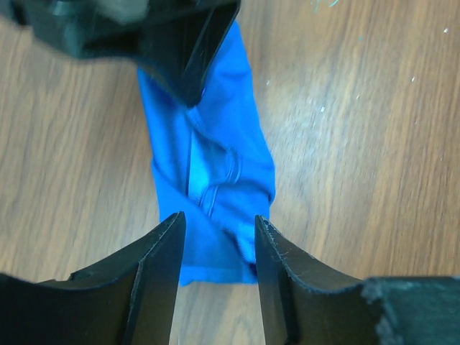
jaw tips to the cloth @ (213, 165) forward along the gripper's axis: 5 cm
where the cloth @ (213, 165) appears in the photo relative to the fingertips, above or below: above
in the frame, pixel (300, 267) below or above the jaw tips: below
